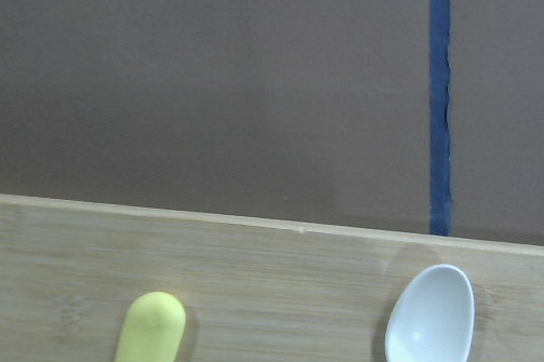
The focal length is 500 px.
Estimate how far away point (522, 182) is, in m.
0.23
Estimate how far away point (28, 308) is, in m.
0.20
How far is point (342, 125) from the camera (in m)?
0.23
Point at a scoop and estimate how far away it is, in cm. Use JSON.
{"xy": [433, 317], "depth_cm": 19.6}
